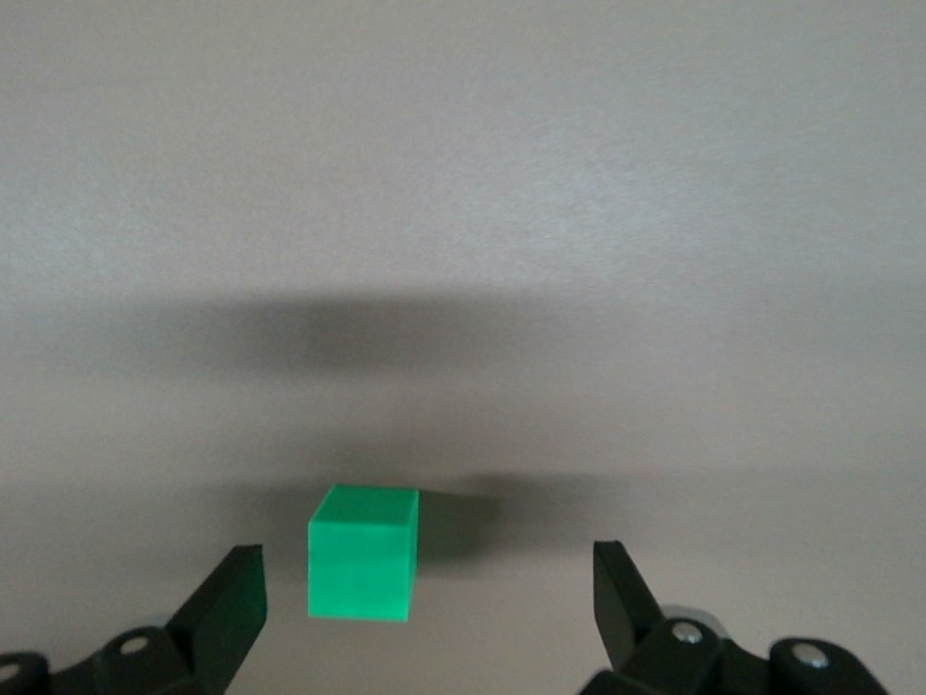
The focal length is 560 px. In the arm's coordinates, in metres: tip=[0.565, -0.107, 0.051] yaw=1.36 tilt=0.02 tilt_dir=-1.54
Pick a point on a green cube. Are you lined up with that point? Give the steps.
Green cube: at (365, 527)
Spot straight below the gripper: (440, 484)
Gap right in the picture ≈ -0.024 m
Gap up in the picture ≈ -0.004 m
Picture right, in the arm's axes = (cos(yaw), sin(yaw)) = (cos(1.36), sin(1.36)) = (0.209, 0.978)
Picture up, in the arm's axes = (-sin(yaw), cos(yaw)) = (-0.978, 0.209)
Move = gap right × picture right + gap up × picture up = -0.024 × (0.209, 0.978) + (-0.004) × (-0.978, 0.209) = (-0.001, -0.024) m
Goal = tip + move = (0.565, -0.107) + (-0.001, -0.024) = (0.564, -0.131) m
Length of the move = √((-0.001)² + (-0.024)²) = 0.024 m
Lined up (within 0.02 m)? 0.024 ≥ 0.02, so no
